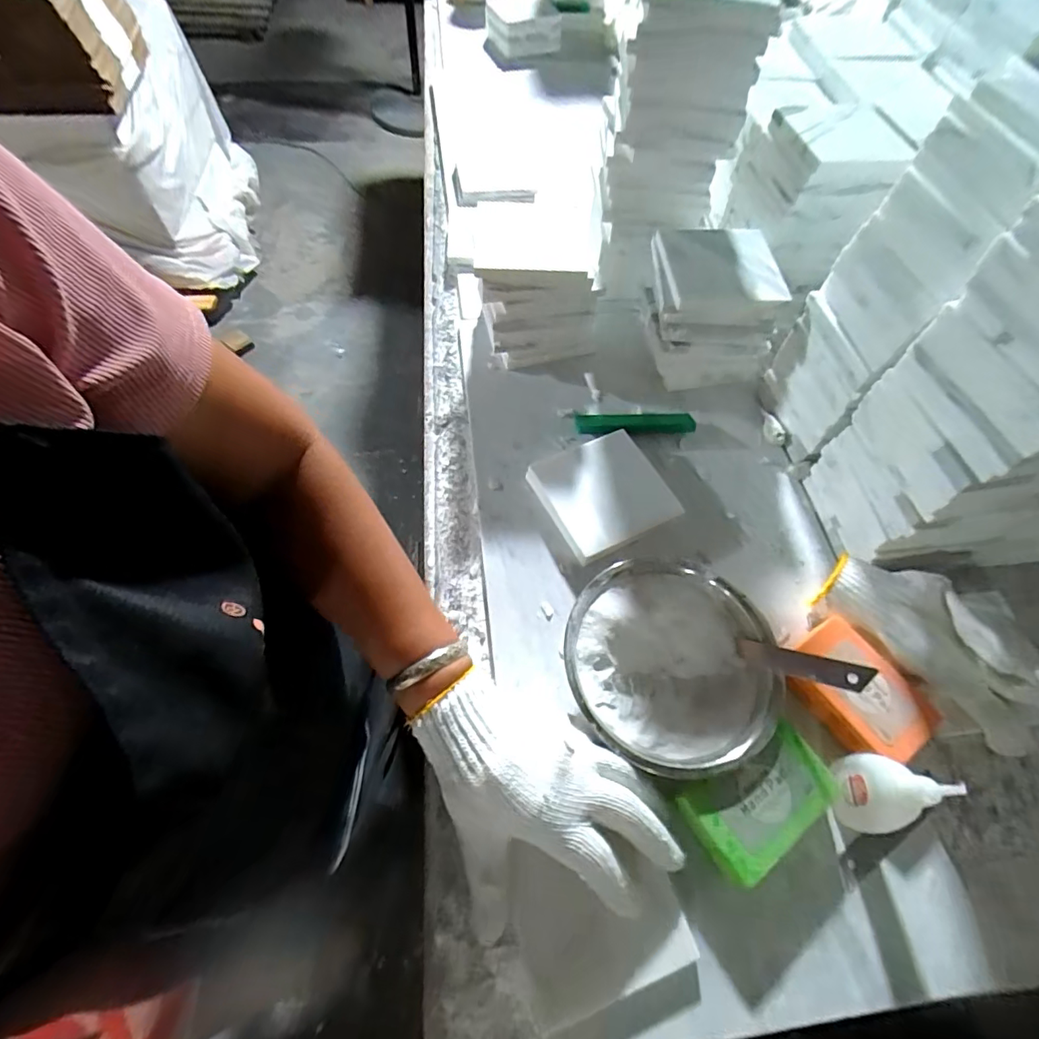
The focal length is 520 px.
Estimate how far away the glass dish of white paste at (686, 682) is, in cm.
38.5
